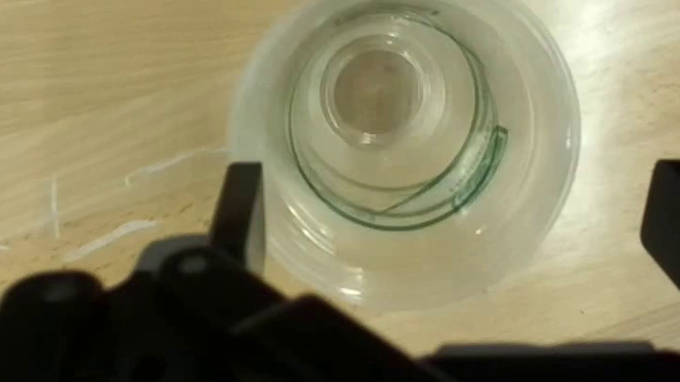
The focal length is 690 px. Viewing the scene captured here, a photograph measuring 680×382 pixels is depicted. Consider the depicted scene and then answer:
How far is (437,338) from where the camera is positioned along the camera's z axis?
1.121 ft

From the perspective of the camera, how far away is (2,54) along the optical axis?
0.291 metres

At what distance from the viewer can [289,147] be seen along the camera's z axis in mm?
305

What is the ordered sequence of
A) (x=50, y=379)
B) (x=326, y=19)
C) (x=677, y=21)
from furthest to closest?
(x=677, y=21)
(x=326, y=19)
(x=50, y=379)

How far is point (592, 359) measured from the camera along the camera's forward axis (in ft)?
0.311

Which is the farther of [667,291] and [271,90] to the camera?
[667,291]

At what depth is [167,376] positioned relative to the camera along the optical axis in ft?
0.382

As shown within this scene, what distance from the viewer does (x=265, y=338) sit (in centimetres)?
9.0

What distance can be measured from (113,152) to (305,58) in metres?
0.093

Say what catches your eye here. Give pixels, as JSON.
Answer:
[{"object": "cups", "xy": [404, 234]}]

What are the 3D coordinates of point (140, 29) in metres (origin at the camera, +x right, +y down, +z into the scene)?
(-0.086, -0.070, 0.297)

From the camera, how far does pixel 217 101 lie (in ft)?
1.007

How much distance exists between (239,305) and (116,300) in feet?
0.075

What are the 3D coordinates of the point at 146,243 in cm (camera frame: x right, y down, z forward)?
(-8.7, 2.3, 31.3)

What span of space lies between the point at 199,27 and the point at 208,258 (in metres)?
0.207

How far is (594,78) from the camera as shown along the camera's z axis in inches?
12.94

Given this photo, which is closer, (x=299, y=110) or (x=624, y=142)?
(x=299, y=110)

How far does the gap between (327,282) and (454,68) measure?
0.364ft
